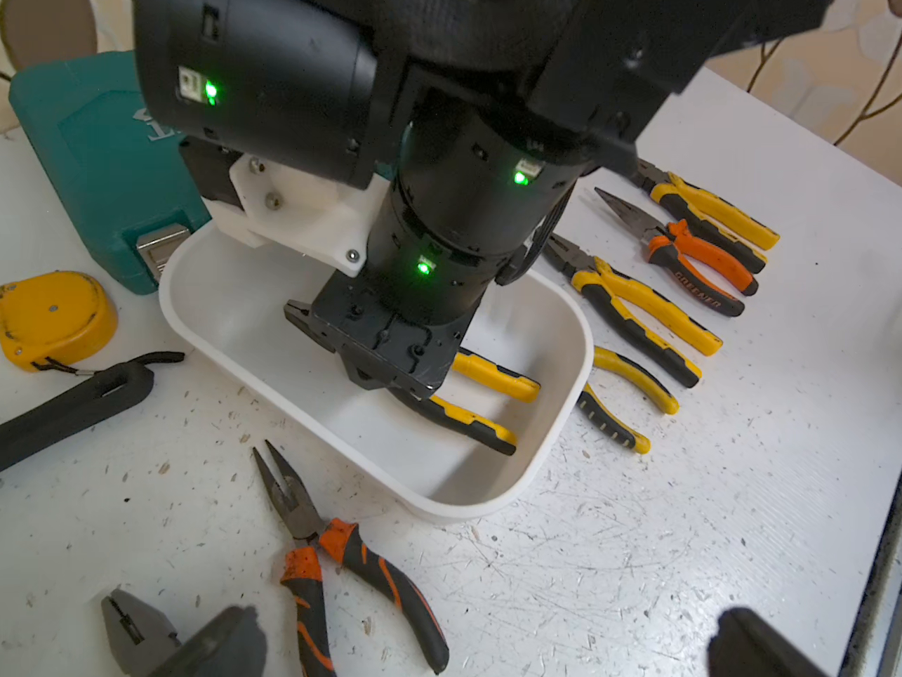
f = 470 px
Prompt: If the gripper moves 0.5 m in the direction it points, is it still short of the pliers at (606, 286), or not? Format: JSON
Response: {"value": false}

Prompt: Is the pliers at (606, 286) on the gripper's right or left side? Format: JSON
Response: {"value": "right"}

